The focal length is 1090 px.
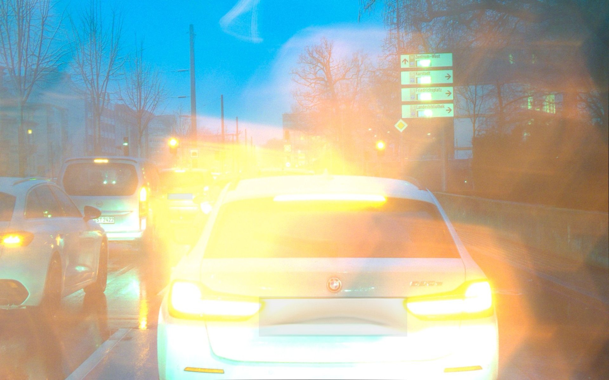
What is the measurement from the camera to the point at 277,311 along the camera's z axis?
16.9ft

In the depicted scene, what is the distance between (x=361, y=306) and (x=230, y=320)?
24.7 inches

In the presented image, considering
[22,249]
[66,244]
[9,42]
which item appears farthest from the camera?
[9,42]

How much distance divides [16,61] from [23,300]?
16667mm

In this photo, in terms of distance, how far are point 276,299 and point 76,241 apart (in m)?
6.60

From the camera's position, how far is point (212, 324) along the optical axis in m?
5.15

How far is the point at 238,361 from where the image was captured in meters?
5.13

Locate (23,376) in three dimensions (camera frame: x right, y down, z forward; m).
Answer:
(-2.50, 1.70, 9.75)

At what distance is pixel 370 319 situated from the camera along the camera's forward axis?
5186 millimetres

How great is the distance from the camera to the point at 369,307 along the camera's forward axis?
17.0 ft

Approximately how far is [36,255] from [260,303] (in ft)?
17.1

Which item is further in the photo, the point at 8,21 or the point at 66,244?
the point at 8,21

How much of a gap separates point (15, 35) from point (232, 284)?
2075cm

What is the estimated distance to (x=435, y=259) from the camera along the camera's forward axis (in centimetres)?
516

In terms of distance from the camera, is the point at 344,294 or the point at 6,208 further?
the point at 6,208

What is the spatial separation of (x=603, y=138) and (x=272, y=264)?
1609 cm

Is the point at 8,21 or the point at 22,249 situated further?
the point at 8,21

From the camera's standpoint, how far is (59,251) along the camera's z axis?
33.0 ft

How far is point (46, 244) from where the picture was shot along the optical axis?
33.2 ft

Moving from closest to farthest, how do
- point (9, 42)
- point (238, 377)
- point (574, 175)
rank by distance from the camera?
point (238, 377), point (574, 175), point (9, 42)

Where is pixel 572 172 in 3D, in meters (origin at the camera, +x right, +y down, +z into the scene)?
(5.43, -0.28, 21.89)

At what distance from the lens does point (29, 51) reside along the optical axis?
82.3 feet

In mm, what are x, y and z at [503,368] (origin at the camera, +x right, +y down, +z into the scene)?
(965, 869, 5211)
